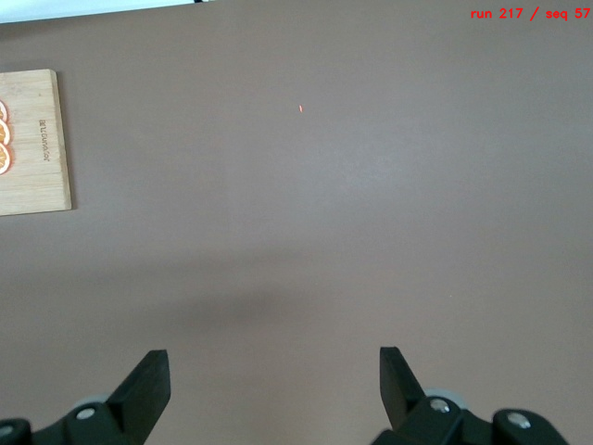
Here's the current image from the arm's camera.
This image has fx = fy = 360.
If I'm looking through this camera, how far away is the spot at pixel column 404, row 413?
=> Around 11.9 cm.
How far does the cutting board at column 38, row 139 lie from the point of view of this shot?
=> Around 61.0 cm.
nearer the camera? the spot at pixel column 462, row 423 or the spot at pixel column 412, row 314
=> The spot at pixel column 462, row 423.
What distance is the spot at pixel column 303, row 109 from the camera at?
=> Around 61.8 cm.
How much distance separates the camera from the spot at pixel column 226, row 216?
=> Around 63.2 cm.
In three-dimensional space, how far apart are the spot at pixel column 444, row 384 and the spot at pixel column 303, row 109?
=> Around 54.8 cm.
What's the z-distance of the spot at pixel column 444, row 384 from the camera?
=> Around 64.0 cm.
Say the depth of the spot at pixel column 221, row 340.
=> Around 64.6 cm.
